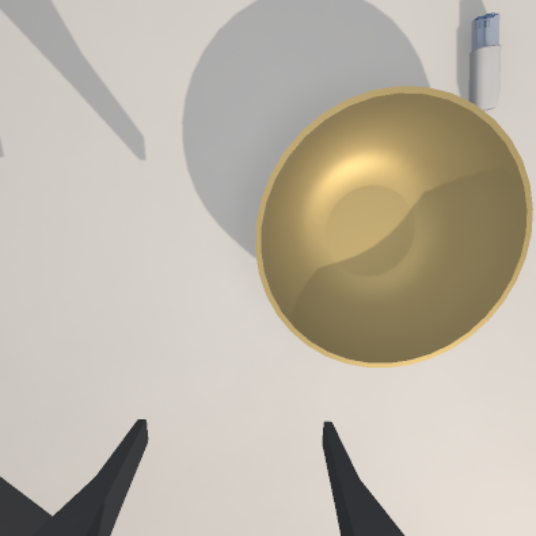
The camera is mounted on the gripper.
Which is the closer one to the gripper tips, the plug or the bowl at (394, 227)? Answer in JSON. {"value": "bowl"}
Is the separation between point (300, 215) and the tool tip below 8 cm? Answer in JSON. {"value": false}
